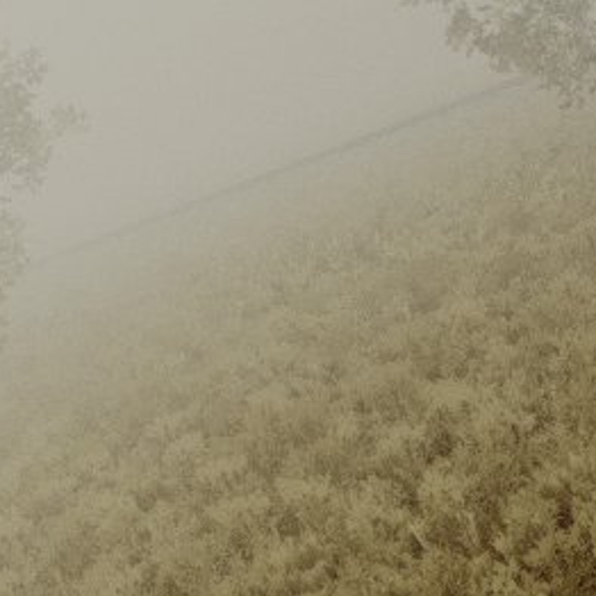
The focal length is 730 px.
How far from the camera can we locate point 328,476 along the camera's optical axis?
6.98 m

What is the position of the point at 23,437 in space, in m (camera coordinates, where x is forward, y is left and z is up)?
(10.97, 4.15, -2.06)

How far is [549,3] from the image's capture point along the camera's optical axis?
47.5 ft

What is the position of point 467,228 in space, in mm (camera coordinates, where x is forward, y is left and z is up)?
(12170, -2778, 1200)

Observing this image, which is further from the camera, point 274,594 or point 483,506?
point 483,506

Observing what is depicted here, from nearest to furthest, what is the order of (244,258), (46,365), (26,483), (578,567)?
(578,567) → (26,483) → (46,365) → (244,258)

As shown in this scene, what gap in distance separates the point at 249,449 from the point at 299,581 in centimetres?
235

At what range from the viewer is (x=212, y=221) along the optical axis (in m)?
27.0

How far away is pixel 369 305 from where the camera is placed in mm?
11813

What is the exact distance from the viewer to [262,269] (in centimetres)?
1654

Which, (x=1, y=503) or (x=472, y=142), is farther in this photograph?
(x=472, y=142)

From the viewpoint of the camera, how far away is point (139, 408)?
10.2 metres

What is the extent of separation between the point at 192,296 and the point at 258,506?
948 cm

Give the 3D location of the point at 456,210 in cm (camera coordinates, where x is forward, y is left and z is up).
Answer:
(1508, -322, 186)

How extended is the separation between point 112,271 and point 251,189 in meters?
8.38

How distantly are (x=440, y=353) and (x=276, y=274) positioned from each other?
20.5ft

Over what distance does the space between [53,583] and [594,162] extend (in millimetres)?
11278

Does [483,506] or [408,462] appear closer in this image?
[483,506]

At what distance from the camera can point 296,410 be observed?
800cm

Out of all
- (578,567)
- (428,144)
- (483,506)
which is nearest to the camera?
(578,567)
